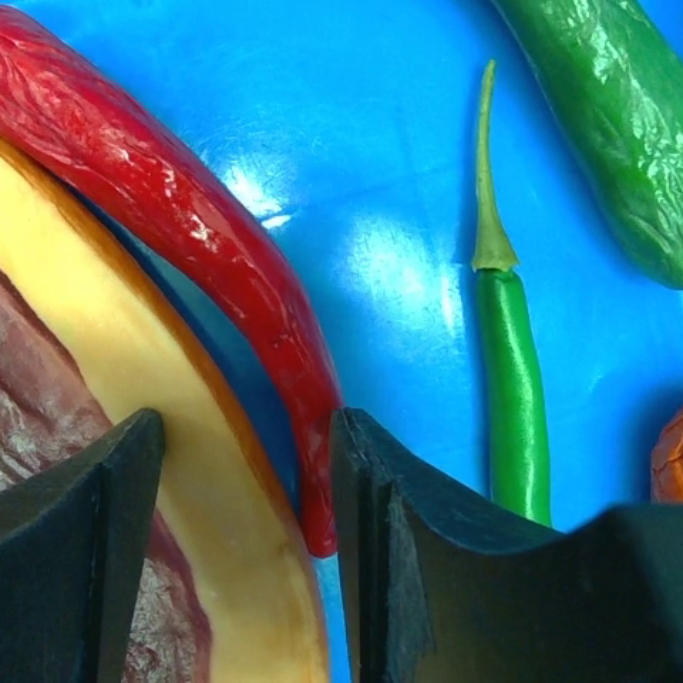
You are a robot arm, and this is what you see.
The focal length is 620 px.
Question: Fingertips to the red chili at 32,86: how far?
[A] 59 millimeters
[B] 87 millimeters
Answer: [B] 87 millimeters

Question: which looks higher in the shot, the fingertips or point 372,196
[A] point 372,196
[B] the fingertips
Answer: [A] point 372,196

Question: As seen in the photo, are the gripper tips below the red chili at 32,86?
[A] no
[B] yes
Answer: [B] yes

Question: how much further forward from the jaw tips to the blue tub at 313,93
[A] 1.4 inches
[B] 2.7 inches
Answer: [B] 2.7 inches

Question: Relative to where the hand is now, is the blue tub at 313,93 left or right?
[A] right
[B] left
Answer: [A] right

